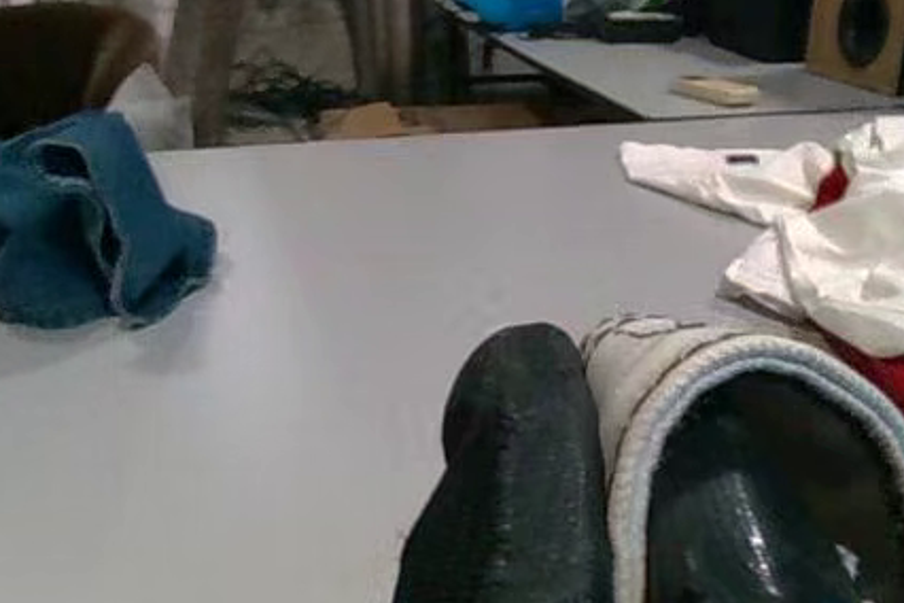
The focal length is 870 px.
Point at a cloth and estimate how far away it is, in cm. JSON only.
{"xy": [51, 221], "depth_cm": 47.6}
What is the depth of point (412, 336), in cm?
48.3
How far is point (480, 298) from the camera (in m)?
0.528
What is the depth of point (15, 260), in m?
0.473
